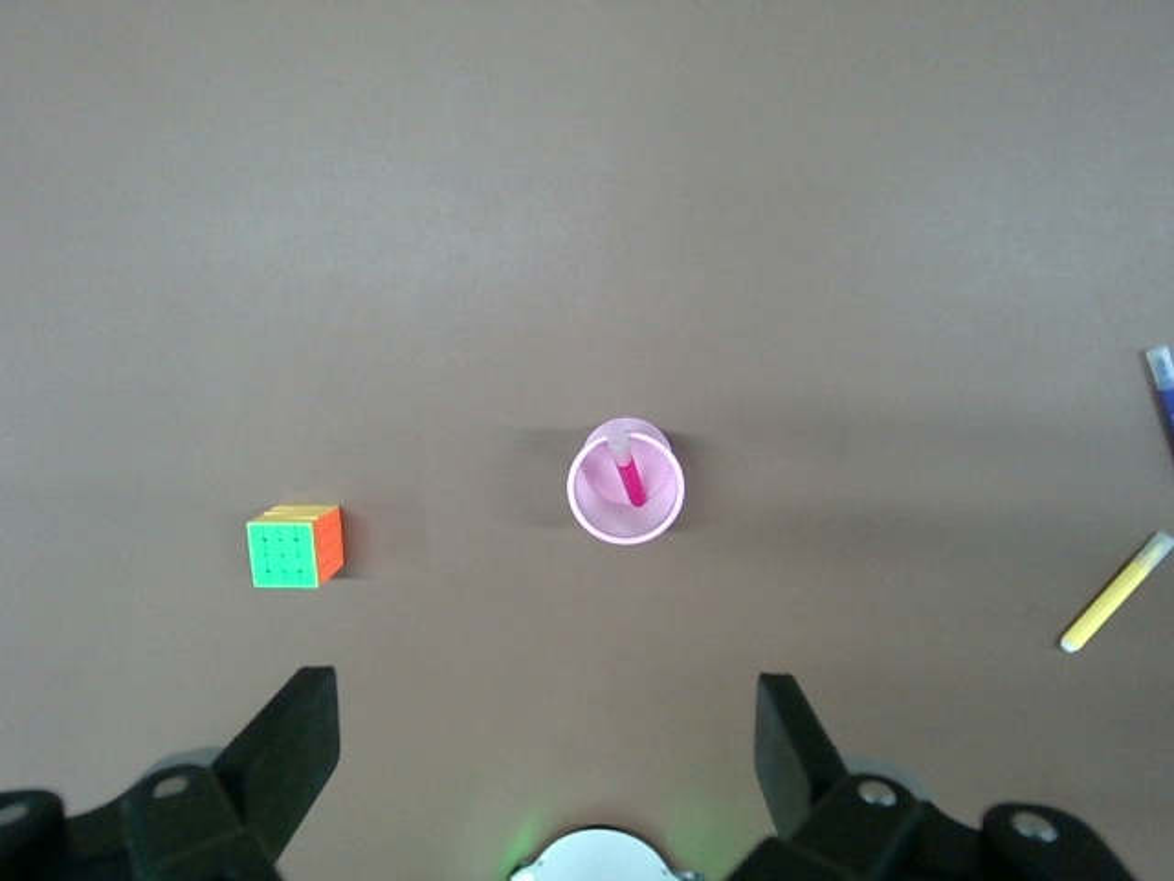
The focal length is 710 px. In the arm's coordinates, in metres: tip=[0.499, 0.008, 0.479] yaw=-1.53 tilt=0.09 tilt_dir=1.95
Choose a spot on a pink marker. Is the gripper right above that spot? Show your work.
Pink marker: pixel (630, 483)
Where the gripper would land: (623, 463)
Offset right in the picture ≈ 0.004 m
Offset up in the picture ≈ -0.019 m
Picture right, in the arm's axes = (cos(yaw), sin(yaw)) = (cos(-1.53), sin(-1.53)) = (0.041, -0.999)
Picture up, in the arm's axes = (-sin(yaw), cos(yaw)) = (0.999, 0.041)
Move = offset right × picture right + offset up × picture up = 0.004 × (0.041, -0.999) + (-0.019) × (0.999, 0.041) = (-0.019, -0.005) m
New position = tip + move = (0.499, 0.008) + (-0.019, -0.005) = (0.480, 0.003) m
Length of the move = √((-0.019)² + (-0.005)²) = 0.01965 m
Lined up (within 0.02 m)? 0.01965 < 0.02, so yes
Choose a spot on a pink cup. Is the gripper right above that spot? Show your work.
Pink cup: pixel (624, 533)
Where the gripper would land: (623, 463)
Offset right in the picture ≈ 0.001 m
Offset up in the picture ≈ -0.053 m
Picture right, in the arm's axes = (cos(yaw), sin(yaw)) = (cos(-1.53), sin(-1.53)) = (0.041, -0.999)
Picture up, in the arm's axes = (-sin(yaw), cos(yaw)) = (0.999, 0.041)
Move = offset right × picture right + offset up × picture up = 0.001 × (0.041, -0.999) + (-0.053) × (0.999, 0.041) = (-0.053, -0.003) m
New position = tip + move = (0.499, 0.008) + (-0.053, -0.003) = (0.446, 0.005) m
Length of the move = √((-0.053)² + (-0.003)²) = 0.053 m
Lined up (within 0.02 m)? 0.053 ≥ 0.02, so no
